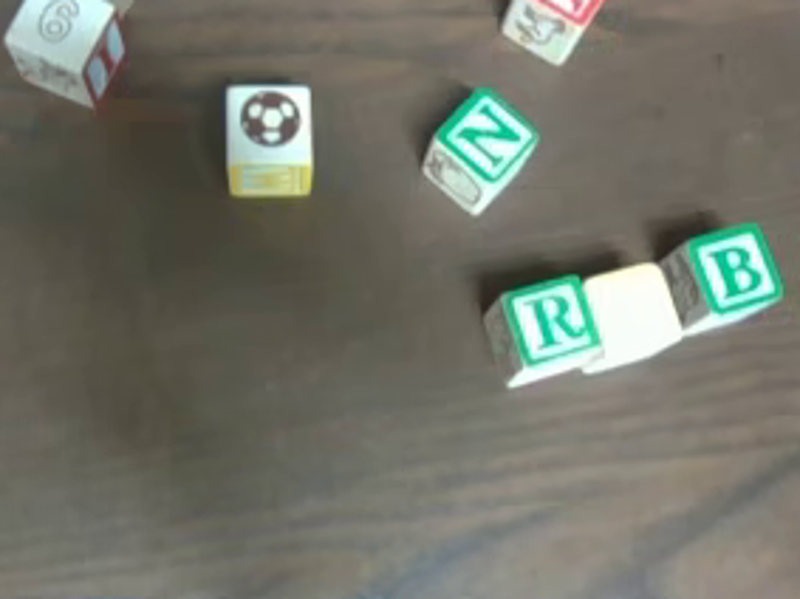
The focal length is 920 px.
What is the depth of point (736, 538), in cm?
34.4
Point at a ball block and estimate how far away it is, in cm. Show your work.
Location: (264, 108)
Opposite edges: (269, 86), (269, 196)
Apparent size = 196 - 86 = 110 px
Physical size: about 3.9 cm
Distance from the camera = focal length * physical size / apparent size = 920 * 3.9 / 110 = 32.6 cm
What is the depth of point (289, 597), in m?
0.324
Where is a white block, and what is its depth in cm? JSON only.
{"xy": [63, 40], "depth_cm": 32.3}
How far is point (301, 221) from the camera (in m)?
0.351
